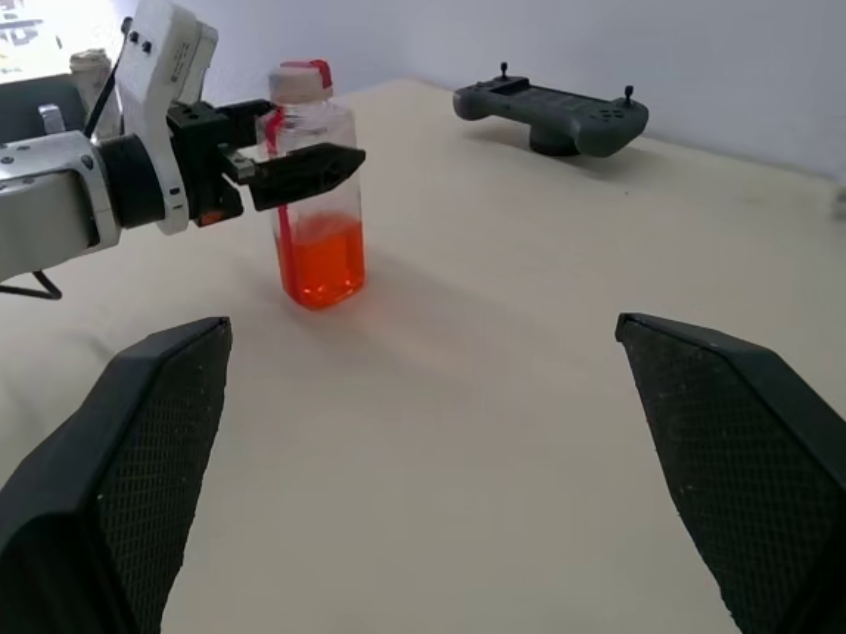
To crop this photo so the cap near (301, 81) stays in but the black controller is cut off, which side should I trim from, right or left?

Right

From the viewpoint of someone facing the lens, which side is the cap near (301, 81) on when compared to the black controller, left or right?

Right

